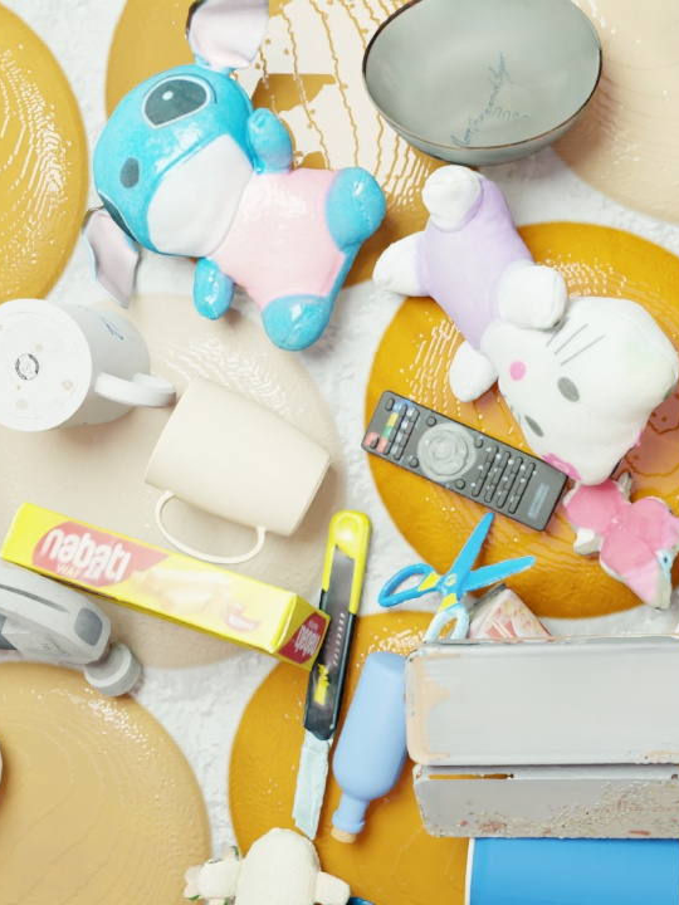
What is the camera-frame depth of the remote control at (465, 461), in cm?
78.6
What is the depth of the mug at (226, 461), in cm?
76.6
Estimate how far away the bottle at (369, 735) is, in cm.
79.4
